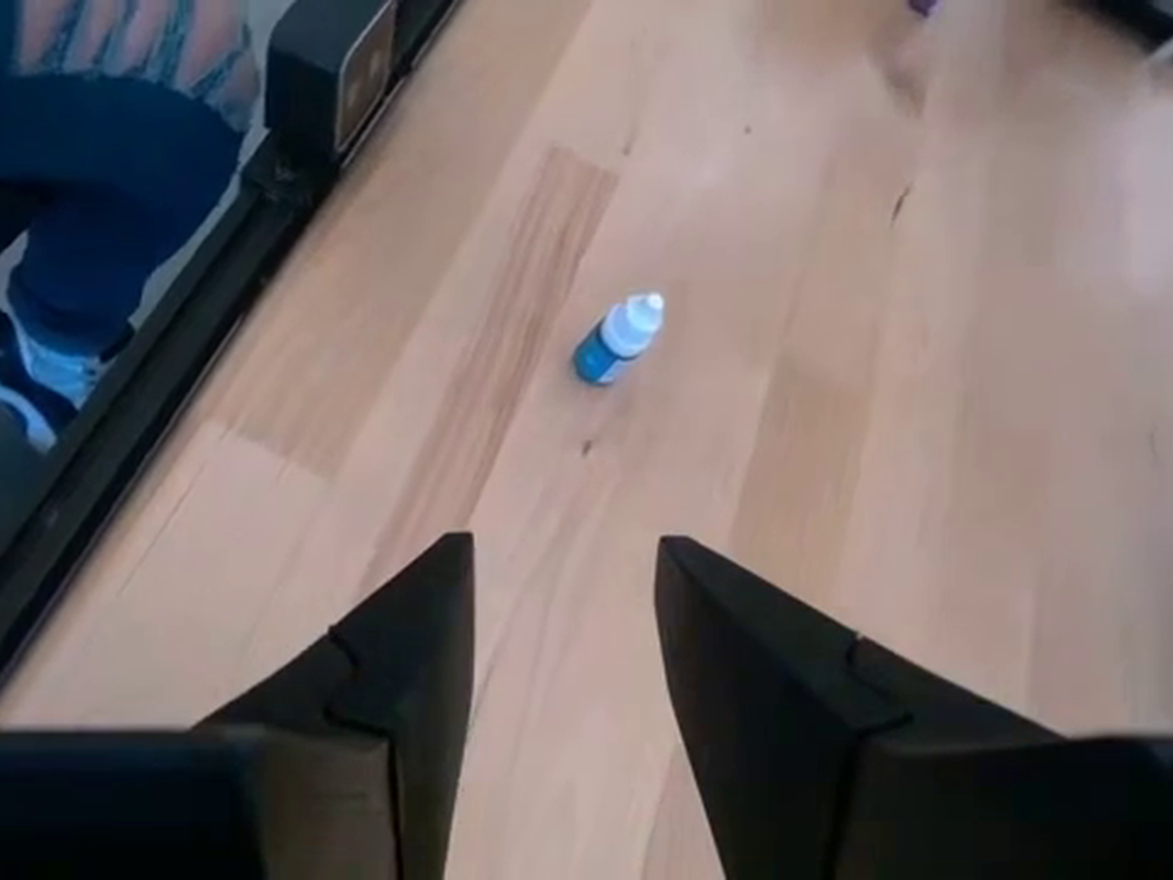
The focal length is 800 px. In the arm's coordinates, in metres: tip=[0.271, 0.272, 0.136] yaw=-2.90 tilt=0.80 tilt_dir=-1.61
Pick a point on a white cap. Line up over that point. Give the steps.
White cap: pixel (631, 326)
Going straight down, the gripper lands at: (402, 679)
Error right in the image ≈ 0.068 m
Error up in the image ≈ 0.115 m
Image right, in the arm's axes = (cos(yaw), sin(yaw)) = (cos(-2.90), sin(-2.90)) = (-0.971, -0.239)
Image up, in the arm's axes = (-sin(yaw), cos(yaw)) = (0.239, -0.971)
Move = error right × image right + error up × image up = 0.068 × (-0.971, -0.239) + 0.115 × (0.239, -0.971) = (-0.039, -0.128) m
New position = tip + move = (0.271, 0.272) + (-0.039, -0.128) = (0.232, 0.144) m
Length of the move = √((-0.039)² + (-0.128)²) = 0.134 m
Already lined up (within 0.02 m)? 0.134 ≥ 0.02, so no
